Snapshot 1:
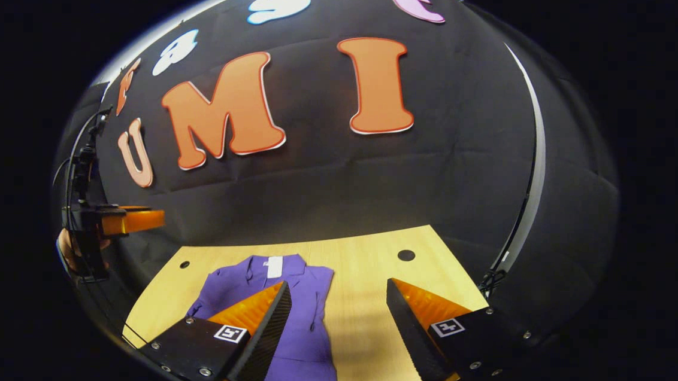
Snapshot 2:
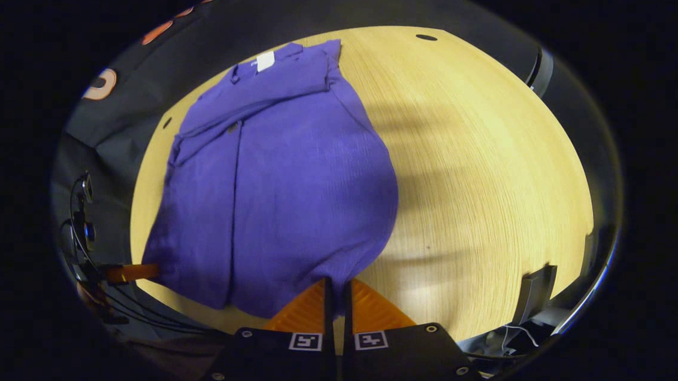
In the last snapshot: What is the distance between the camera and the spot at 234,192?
About 7.7 inches.

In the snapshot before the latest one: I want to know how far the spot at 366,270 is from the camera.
About 18.7 inches.

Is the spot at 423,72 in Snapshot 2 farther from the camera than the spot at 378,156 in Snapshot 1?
No.

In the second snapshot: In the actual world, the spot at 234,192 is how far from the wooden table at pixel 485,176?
About 10.8 inches.

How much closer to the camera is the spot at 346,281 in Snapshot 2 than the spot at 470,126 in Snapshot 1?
11.9 inches.

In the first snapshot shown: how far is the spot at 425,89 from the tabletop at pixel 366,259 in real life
About 21.8 inches.

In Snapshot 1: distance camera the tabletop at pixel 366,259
About 20.5 inches.

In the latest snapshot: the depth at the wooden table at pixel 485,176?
About 6.1 inches.

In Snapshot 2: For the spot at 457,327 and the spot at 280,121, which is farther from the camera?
The spot at 280,121.

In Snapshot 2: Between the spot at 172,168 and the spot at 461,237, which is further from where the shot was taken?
The spot at 172,168.

